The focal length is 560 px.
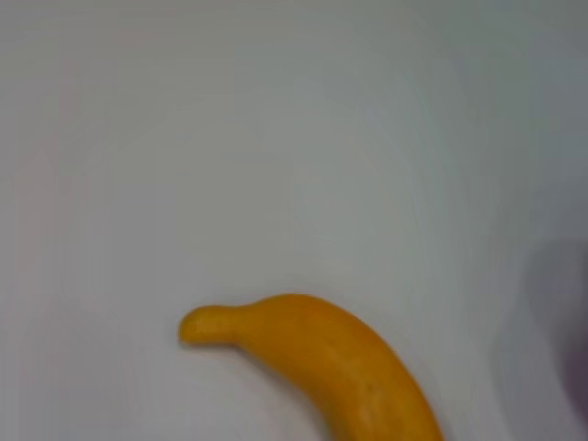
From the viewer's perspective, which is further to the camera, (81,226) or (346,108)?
(346,108)

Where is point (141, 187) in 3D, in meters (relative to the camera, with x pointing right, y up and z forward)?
(-0.076, 0.018, 0.292)

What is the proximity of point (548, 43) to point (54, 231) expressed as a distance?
1.152 feet

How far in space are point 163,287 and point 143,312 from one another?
0.015 metres

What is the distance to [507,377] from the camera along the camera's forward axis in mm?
253

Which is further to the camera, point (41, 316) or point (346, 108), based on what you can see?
point (346, 108)

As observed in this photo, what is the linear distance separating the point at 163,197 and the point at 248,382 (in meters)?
0.107

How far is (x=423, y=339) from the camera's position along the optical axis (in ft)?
0.848

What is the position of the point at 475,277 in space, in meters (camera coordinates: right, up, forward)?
(0.094, -0.028, 0.281)

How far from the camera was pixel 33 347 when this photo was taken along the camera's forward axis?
0.782 feet

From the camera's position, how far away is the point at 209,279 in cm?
26.4

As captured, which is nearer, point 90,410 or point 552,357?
point 90,410

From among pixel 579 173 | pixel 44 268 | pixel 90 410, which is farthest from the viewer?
pixel 579 173

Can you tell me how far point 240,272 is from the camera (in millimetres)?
268

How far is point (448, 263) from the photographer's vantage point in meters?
0.285

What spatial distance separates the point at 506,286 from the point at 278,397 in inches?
5.03

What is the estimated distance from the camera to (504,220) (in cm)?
30.4

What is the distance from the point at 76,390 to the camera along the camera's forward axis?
230mm

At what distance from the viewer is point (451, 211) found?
0.304 m

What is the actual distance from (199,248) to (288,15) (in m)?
0.203

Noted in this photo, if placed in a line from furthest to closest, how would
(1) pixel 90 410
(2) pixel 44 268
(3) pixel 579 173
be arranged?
(3) pixel 579 173 > (2) pixel 44 268 > (1) pixel 90 410

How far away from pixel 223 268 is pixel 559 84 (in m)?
0.264

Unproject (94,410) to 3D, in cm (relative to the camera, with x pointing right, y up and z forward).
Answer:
(-7.7, -7.5, 22.6)
